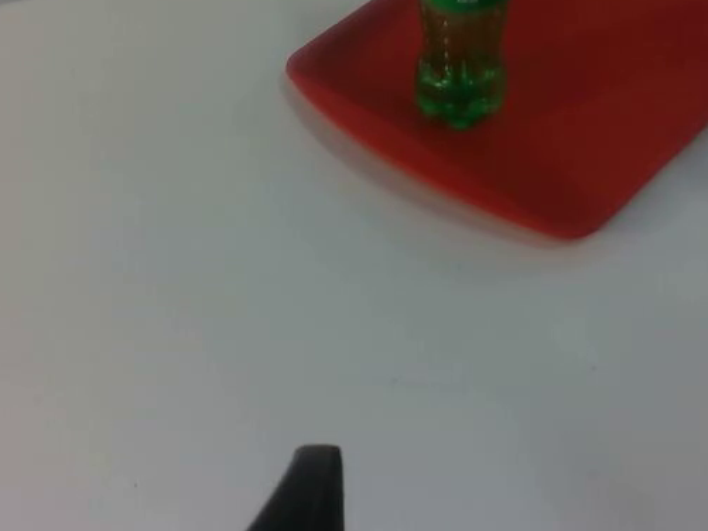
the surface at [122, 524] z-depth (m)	0.419
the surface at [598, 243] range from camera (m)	0.511
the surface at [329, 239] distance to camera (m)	0.527
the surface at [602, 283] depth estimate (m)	0.493
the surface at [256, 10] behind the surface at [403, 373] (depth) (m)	0.220
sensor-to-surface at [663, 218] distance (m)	0.521
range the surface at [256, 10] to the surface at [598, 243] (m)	0.337
